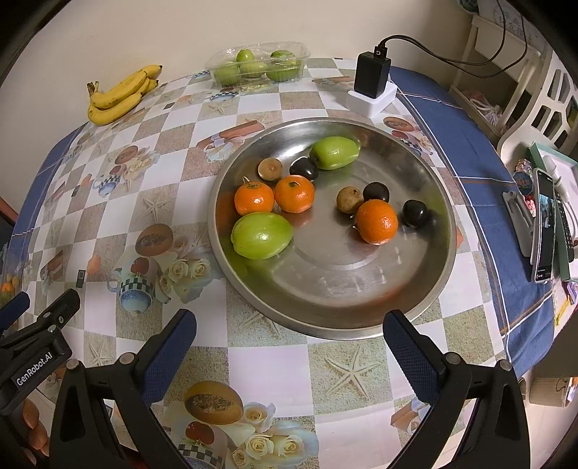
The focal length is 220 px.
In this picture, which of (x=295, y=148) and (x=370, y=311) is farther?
(x=295, y=148)

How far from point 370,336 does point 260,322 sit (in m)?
0.087

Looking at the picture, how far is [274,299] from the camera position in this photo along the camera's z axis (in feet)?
0.540

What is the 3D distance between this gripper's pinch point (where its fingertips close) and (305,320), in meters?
0.025

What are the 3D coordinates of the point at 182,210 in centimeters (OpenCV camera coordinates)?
(-11.5, -4.1, 22.0)

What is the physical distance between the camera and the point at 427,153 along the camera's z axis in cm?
24.4

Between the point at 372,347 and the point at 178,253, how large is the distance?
0.650 ft

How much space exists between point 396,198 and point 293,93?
0.794 feet

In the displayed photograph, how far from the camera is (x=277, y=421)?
0.138 m

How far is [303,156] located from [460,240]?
0.197 meters

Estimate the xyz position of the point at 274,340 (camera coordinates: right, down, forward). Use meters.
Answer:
(-0.011, 0.074, 0.168)

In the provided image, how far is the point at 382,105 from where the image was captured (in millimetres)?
270

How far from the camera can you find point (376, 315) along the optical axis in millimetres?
158

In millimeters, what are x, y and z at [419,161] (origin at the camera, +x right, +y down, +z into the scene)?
(143, -95, 198)

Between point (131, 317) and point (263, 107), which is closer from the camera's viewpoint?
point (131, 317)

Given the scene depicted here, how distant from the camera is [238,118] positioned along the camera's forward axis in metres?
0.276

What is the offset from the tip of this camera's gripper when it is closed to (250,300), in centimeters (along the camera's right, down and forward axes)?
(-2.7, 0.0, 2.1)

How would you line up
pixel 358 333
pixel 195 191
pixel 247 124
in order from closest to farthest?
pixel 358 333, pixel 195 191, pixel 247 124

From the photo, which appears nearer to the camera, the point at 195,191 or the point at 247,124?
the point at 195,191

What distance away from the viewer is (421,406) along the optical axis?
0.131 m

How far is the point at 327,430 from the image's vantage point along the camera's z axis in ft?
0.431

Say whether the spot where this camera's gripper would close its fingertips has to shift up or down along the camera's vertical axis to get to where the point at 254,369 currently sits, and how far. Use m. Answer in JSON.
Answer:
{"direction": "down", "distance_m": 0.061}

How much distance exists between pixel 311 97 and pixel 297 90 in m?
0.033

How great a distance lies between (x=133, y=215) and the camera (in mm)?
223

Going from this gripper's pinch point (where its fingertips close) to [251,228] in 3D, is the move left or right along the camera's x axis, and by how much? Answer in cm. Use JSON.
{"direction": "left", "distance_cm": 2.9}

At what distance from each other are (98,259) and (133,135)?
0.238 meters

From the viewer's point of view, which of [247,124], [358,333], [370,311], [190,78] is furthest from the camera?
[190,78]
